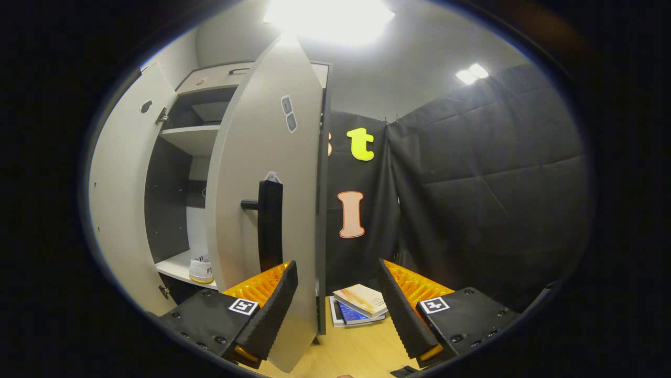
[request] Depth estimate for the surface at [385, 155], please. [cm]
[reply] It's roughly 116.1 centimeters from the lens.
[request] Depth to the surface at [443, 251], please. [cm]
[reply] About 69.1 centimeters.
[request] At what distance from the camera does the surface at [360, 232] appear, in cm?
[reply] Depth: 101.0 centimeters.
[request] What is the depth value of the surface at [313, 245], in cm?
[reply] Its depth is about 33.8 centimeters.
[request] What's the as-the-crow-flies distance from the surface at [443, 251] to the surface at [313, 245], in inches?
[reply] It comes to 29.0 inches.
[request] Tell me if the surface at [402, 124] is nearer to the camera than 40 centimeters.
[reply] No
